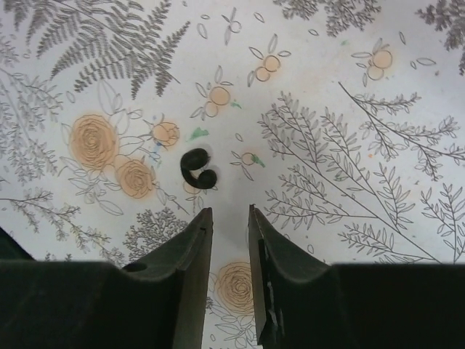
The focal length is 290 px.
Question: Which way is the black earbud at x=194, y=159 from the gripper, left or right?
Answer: left

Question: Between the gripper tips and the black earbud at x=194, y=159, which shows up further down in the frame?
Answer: the gripper tips

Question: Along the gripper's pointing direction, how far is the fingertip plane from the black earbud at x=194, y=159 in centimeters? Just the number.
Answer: 4.6

